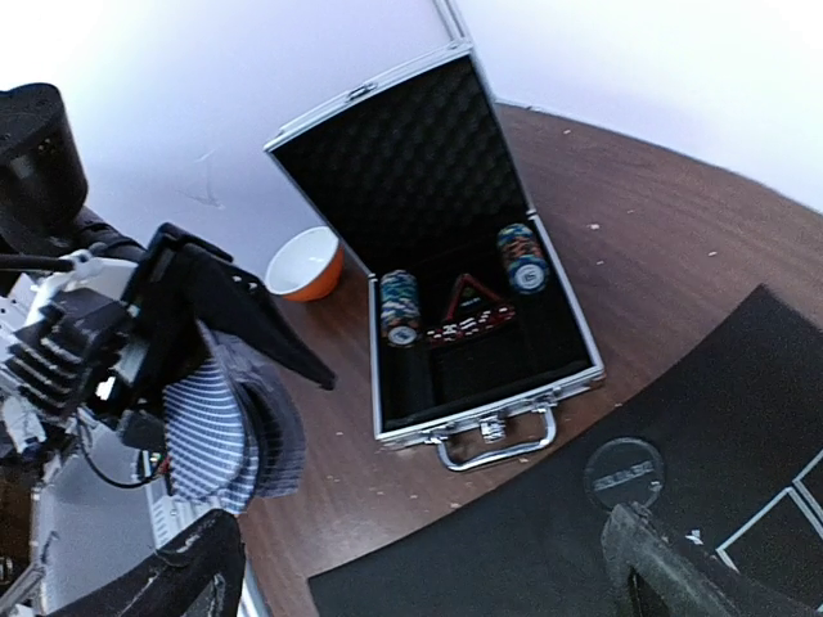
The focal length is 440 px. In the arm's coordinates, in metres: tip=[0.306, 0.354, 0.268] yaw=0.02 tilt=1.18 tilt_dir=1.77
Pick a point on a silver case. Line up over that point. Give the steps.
Silver case: pixel (542, 399)
Where the gripper would land: (561, 588)
Gap right in the image ~ 0.010 m, after correcting for the viewing angle (in raw pixels, the point is left of the landing spot)
Gap up in the image ~ 0.150 m
Image right, in the arm's axes = (cos(yaw), sin(yaw)) = (cos(0.02), sin(0.02)) = (1.000, 0.020)
Image up, in the arm's axes = (-sin(yaw), cos(yaw)) = (-0.020, 1.000)
Move = gap right * image right + gap up * image up = 0.010 * (1.000, 0.020) + 0.150 * (-0.020, 1.000) = (0.007, 0.150) m
Goal = tip + move = (0.306, 0.354) + (0.007, 0.150) = (0.313, 0.504) m
Distance to move = sqrt(0.007**2 + 0.150**2) = 0.150 m
Lined up before moving (within 0.02 m)? 0.150 >= 0.02, so no
